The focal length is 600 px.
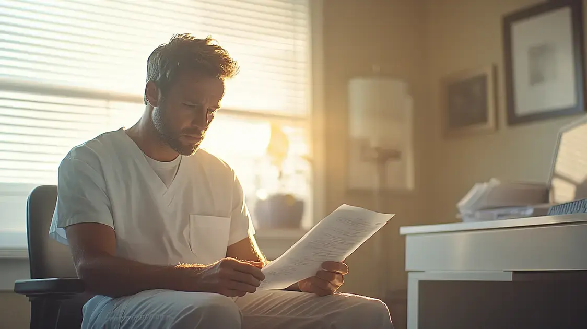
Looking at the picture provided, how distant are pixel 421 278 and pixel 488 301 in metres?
0.24

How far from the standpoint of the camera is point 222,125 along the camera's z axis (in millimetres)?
2914

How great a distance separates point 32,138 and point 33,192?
909 mm

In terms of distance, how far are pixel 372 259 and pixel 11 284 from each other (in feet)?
5.83

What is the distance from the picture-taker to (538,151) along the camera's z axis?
284 centimetres

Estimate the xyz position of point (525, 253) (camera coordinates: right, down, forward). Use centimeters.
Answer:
(66, 25, 171)

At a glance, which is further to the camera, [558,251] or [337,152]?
[337,152]

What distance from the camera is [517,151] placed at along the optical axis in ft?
9.73

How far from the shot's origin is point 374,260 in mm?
3236

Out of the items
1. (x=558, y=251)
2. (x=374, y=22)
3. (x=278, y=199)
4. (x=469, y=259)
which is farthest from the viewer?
(x=374, y=22)

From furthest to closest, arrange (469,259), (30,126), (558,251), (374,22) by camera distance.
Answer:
(374,22) → (30,126) → (469,259) → (558,251)

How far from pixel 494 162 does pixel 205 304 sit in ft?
7.52

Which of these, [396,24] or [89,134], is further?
[396,24]

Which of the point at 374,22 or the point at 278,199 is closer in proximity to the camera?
the point at 278,199

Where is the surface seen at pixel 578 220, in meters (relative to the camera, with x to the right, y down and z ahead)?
(0.73, 0.14, 1.55)

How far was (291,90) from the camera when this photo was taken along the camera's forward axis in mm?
3139

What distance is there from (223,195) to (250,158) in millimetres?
1222

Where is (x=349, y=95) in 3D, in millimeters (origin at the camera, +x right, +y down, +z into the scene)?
(289, -353, 3098)

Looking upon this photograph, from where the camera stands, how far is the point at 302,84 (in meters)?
3.18

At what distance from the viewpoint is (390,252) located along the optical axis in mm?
3332

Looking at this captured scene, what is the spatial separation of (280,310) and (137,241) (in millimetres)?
401

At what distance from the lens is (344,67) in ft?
10.9

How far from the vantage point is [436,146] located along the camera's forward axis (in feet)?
11.4
